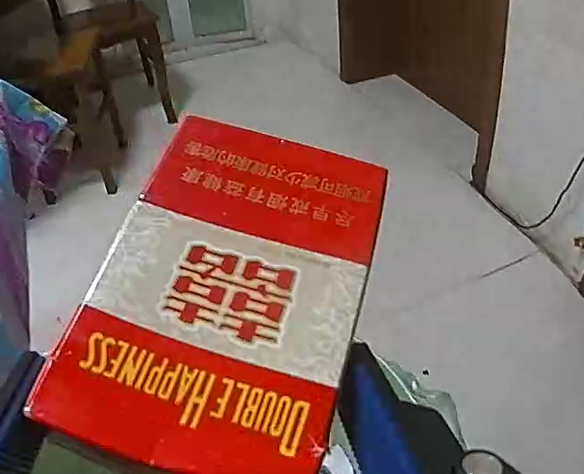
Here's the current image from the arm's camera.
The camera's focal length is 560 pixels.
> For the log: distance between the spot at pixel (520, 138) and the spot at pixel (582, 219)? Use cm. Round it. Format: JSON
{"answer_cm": 27}
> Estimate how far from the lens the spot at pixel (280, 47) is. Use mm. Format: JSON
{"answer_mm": 2464}
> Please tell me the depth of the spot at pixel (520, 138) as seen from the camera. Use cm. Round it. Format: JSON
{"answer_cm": 132}
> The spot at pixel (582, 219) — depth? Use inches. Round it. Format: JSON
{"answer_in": 47}
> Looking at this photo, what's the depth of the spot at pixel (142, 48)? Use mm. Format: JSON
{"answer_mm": 2053}
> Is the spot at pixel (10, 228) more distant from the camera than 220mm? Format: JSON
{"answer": true}
